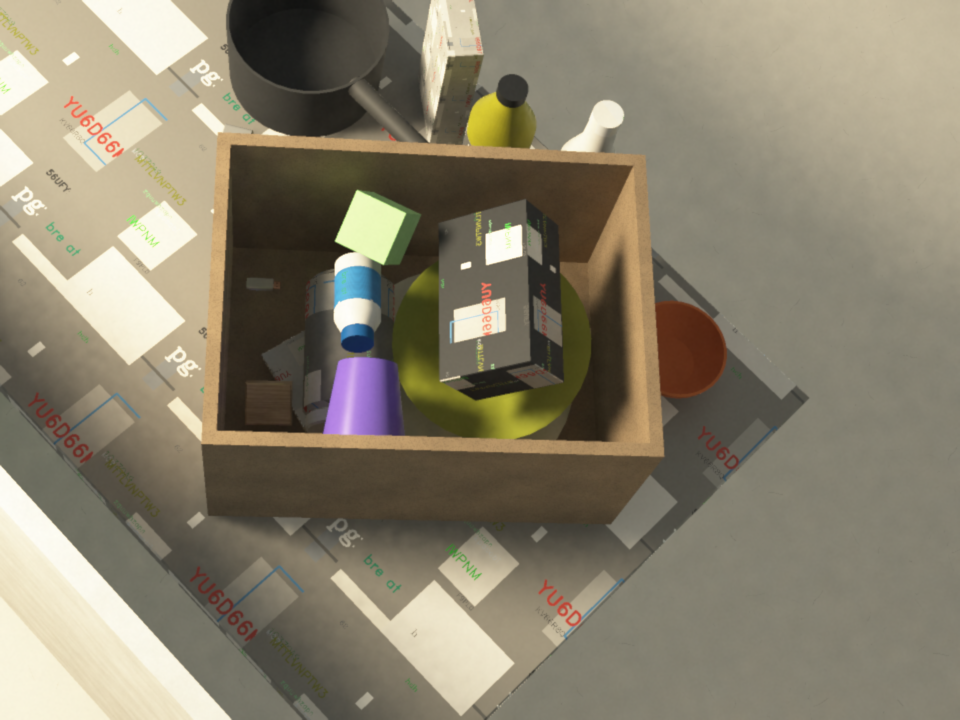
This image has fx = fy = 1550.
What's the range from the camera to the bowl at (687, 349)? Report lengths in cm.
164 cm
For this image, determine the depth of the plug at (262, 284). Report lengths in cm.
160 cm
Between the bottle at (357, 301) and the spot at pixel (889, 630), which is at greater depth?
the spot at pixel (889, 630)
